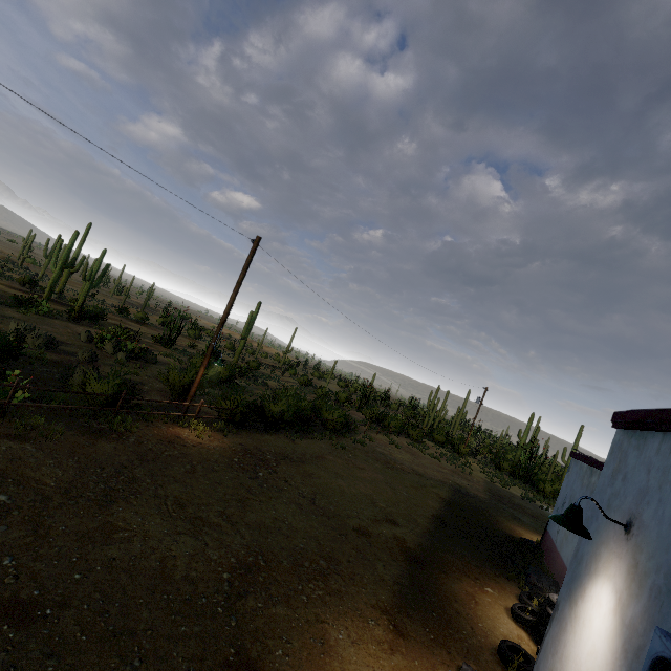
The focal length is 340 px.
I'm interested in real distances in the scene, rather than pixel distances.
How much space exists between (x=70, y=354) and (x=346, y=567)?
1693 centimetres

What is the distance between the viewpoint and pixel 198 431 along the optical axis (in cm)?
1175

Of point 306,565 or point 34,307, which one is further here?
point 34,307

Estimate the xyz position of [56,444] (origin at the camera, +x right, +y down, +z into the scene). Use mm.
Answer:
(-6630, 2575, 7961)

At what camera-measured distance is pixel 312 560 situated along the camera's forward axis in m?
7.04

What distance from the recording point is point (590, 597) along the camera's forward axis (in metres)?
4.21

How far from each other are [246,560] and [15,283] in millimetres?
50413

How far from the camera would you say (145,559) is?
5430 millimetres

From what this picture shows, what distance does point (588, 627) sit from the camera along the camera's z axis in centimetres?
399

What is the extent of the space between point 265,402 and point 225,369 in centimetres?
1184

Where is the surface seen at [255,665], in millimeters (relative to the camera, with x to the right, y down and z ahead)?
(-1068, 4392, 4469)

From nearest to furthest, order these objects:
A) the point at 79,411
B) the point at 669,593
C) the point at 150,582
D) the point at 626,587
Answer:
the point at 669,593 < the point at 626,587 < the point at 150,582 < the point at 79,411

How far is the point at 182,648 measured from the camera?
14.0 feet

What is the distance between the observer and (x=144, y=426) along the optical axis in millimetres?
10922

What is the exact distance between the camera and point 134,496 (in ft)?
22.7

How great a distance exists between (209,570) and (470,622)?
5.63m

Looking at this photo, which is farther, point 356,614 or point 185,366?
point 185,366

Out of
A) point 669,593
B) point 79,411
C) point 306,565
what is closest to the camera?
point 669,593

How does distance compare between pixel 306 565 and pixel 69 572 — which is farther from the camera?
pixel 306 565

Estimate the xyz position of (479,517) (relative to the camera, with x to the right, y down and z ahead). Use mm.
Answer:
(6499, 8201, 15125)

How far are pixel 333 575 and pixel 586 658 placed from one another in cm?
437

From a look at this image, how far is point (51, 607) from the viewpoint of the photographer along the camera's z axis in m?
4.15

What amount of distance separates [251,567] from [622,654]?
5328 mm
